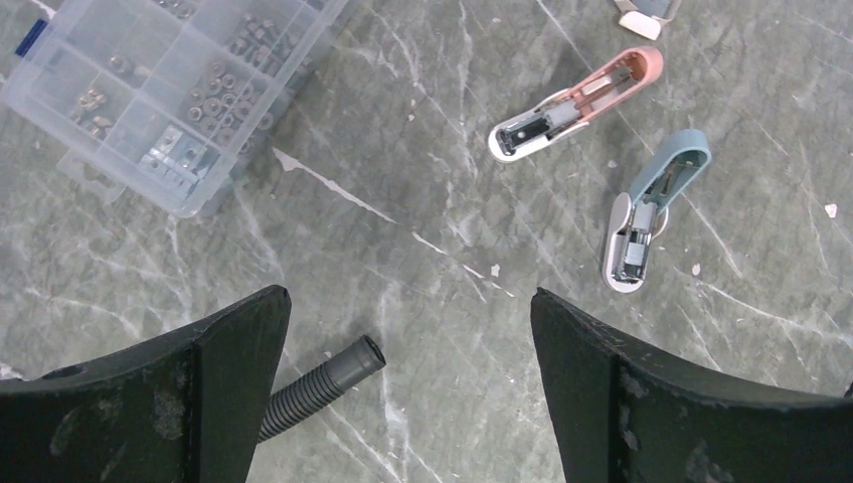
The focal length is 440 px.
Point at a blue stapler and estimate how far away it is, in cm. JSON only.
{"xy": [679, 161], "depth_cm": 24.6}
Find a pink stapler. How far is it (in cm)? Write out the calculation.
Pixel: (566, 111)
Endpoints: (567, 88), (588, 124)
Size in pixels = √((588 − 567)² + (124 − 88)²) = 42 px
True size ≈ 2.7 cm
Depth = focal length × true size / size in pixels = 440 × 2.7 / 42 = 28.3 cm
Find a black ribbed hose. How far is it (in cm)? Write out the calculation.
Pixel: (321, 386)
Endpoints: (305, 374), (325, 405)
Size in pixels = √((325 − 305)² + (405 − 374)²) = 37 px
True size ≈ 2.3 cm
Depth = focal length × true size / size in pixels = 440 × 2.3 / 37 = 27.4 cm
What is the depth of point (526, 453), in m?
0.298
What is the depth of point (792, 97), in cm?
31.0
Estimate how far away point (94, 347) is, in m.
0.296
